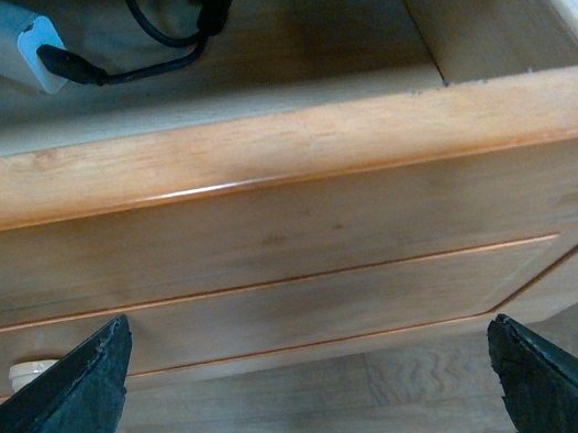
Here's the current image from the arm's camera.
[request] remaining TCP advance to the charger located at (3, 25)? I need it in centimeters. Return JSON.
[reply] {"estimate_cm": 14.9}
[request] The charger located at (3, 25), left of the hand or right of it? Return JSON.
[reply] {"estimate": "left"}
